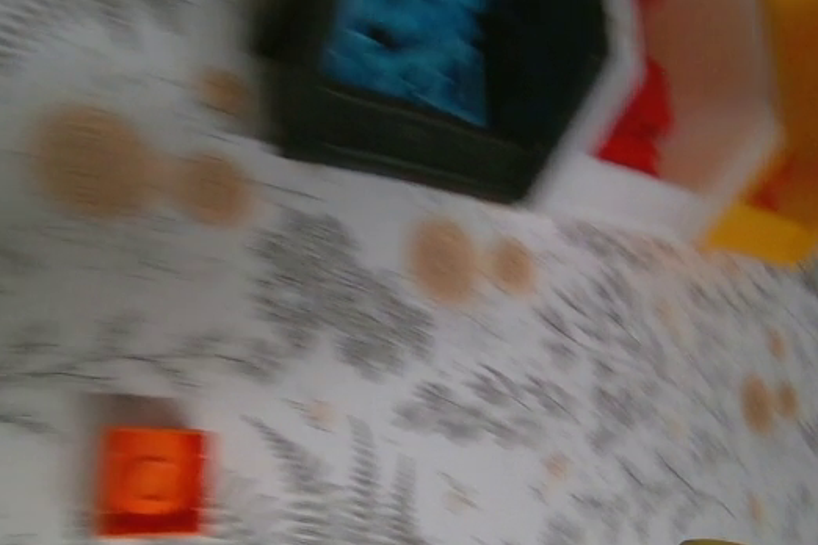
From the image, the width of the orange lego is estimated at 3.0 centimetres.
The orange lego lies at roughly 18.1 centimetres from the camera.
